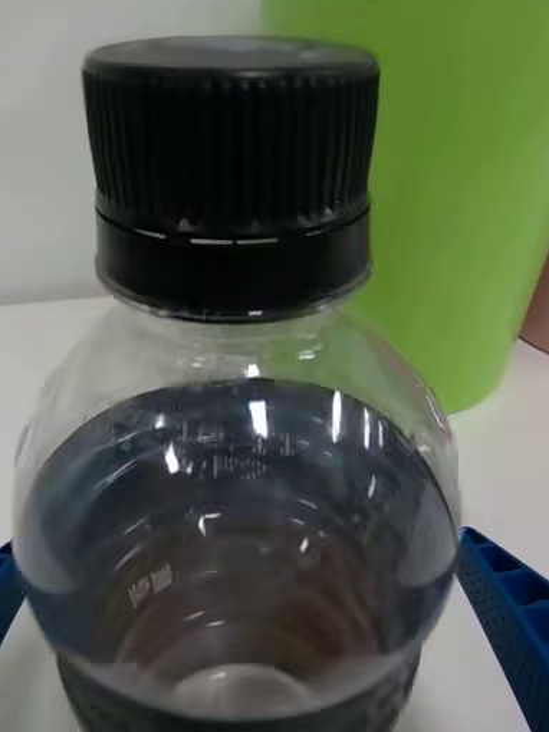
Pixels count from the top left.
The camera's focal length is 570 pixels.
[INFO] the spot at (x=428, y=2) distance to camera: 19.9 cm
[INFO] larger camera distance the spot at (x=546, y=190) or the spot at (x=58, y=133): the spot at (x=58, y=133)
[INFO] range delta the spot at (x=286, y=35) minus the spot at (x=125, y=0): -8.4 cm
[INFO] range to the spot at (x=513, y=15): 19.9 cm
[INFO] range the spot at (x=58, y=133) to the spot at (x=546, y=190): 27.6 cm
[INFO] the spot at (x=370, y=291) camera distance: 26.5 cm
